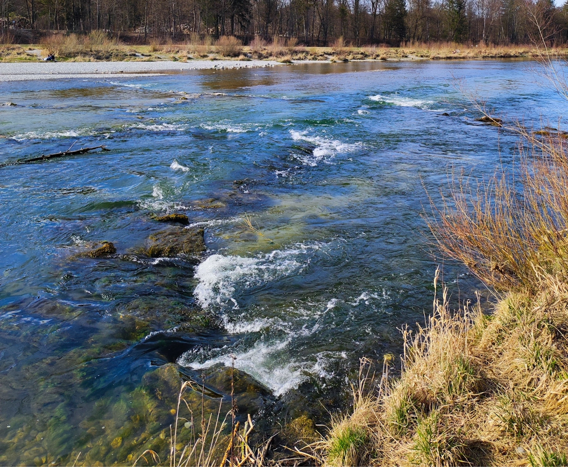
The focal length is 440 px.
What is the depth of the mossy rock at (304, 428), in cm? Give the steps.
Endpoints: (284, 437), (315, 424)
Physical size ≈ 24.9 cm
Size in pixels = √((315 - 284)² + (437 - 424)²) = 34 px
Depth = focal length · physical size / size in pixels = 440 · 24.9 / 34 = 322.2 cm
